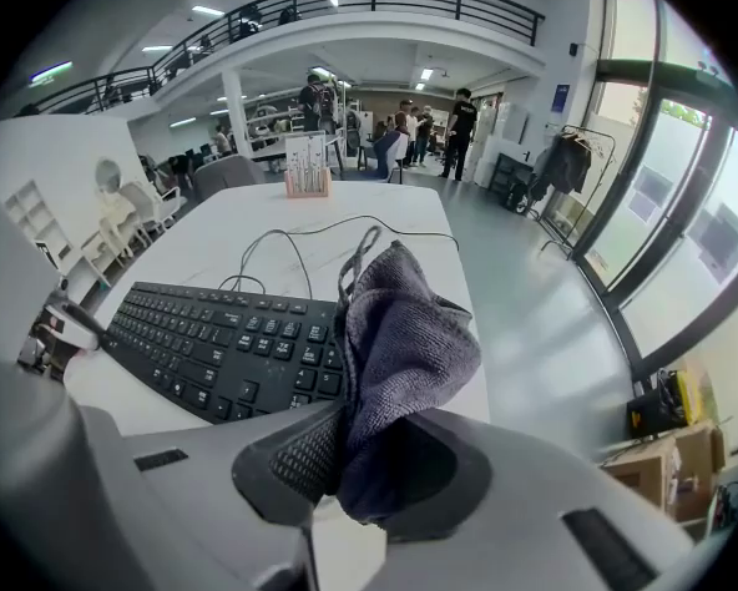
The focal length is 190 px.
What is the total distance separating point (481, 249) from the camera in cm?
172.2

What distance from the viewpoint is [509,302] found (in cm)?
129.7

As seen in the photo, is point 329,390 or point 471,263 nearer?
point 329,390

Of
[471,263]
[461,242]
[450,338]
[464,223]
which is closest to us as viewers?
[450,338]

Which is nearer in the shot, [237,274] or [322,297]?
[322,297]

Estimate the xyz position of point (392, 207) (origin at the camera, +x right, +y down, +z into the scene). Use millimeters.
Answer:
(47, -179, 363)

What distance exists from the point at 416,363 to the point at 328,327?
93 mm

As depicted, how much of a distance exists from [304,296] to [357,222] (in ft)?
0.58

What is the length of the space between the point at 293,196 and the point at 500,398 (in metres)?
1.32

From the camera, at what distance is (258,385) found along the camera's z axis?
4.81 inches

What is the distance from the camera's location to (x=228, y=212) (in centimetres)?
37.5

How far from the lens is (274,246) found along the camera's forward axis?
0.27 metres

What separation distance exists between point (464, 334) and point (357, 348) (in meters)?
0.06

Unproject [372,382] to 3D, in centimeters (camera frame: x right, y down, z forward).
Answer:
(0.2, 4.3, 8.7)

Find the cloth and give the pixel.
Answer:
(404, 338)

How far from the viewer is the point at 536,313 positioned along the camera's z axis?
1.22 meters

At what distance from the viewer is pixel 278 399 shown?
11.7 centimetres

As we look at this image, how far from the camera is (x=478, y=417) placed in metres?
0.12
